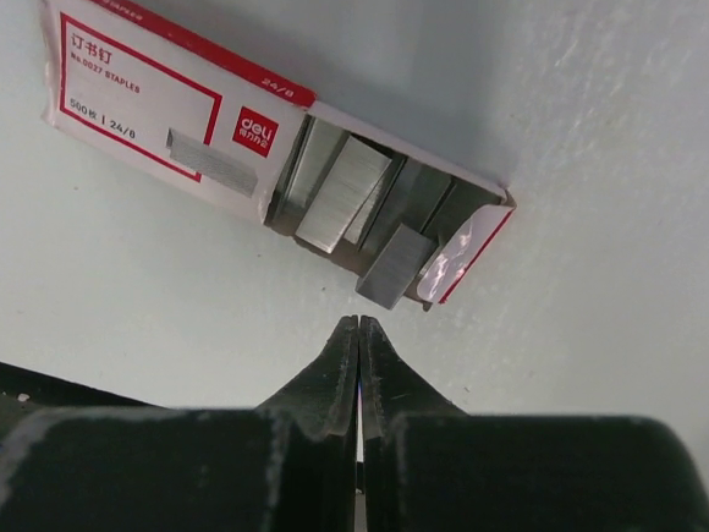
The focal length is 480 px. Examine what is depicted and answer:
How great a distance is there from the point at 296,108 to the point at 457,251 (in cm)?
5.6

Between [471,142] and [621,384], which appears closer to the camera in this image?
[471,142]

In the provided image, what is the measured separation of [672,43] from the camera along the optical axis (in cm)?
9.9

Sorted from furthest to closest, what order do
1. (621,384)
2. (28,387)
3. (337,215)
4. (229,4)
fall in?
(28,387) → (621,384) → (337,215) → (229,4)

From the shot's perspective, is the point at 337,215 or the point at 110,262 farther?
the point at 110,262

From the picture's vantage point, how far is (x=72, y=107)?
131 millimetres

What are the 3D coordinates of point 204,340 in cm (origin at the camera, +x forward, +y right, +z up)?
(19.0, -5.9, -3.0)

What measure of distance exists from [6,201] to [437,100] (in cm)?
15.2

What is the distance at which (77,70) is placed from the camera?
0.125 m

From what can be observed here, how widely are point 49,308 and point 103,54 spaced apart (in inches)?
4.86

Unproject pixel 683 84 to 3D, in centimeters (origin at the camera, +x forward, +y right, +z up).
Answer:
(10.3, 7.2, 4.0)

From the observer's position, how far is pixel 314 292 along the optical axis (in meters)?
0.163

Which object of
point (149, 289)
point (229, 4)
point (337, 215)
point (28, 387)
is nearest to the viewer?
point (229, 4)

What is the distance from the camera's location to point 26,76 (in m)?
0.138

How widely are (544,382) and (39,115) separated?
0.602 feet

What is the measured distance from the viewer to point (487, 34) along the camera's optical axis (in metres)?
0.106

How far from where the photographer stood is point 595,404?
0.166 m

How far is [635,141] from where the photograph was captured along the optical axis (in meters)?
0.112

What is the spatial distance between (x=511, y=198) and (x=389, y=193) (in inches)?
1.28

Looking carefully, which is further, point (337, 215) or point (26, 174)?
point (26, 174)

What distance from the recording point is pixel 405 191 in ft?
0.416

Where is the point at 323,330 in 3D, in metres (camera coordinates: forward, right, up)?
(0.173, -0.011, -0.023)
